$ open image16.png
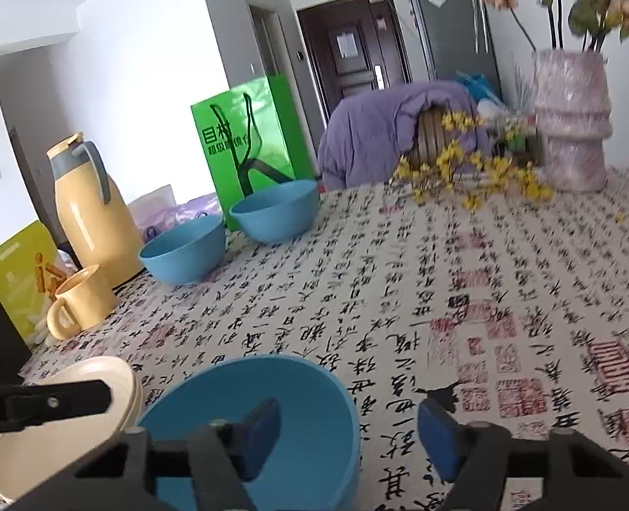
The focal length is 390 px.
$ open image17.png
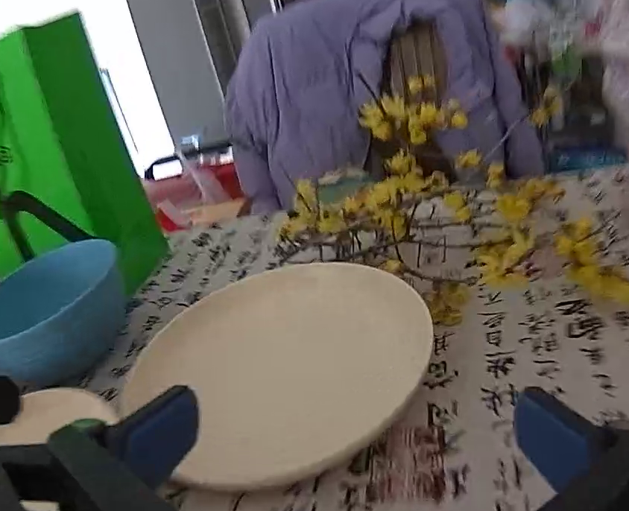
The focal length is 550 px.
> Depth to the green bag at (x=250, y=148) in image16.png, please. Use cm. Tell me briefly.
Approximately 68.6 cm.
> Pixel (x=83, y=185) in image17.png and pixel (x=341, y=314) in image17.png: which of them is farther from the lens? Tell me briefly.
I think pixel (x=83, y=185) in image17.png.
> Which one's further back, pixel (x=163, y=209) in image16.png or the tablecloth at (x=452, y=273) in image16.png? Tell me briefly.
It's pixel (x=163, y=209) in image16.png.
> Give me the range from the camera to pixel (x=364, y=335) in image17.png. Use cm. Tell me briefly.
36.6 cm or so.
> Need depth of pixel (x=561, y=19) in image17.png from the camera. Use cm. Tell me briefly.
Close to 164.7 cm.
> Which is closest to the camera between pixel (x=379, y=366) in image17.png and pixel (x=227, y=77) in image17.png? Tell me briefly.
It looks like pixel (x=379, y=366) in image17.png is nearer.
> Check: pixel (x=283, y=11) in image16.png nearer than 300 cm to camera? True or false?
false
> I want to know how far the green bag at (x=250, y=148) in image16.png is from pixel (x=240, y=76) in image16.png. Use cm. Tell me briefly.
The distance is about 266.0 cm.
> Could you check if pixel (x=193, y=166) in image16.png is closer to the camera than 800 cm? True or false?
true
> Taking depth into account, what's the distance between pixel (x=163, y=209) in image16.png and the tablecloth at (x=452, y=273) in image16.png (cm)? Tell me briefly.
Around 67.8 cm.
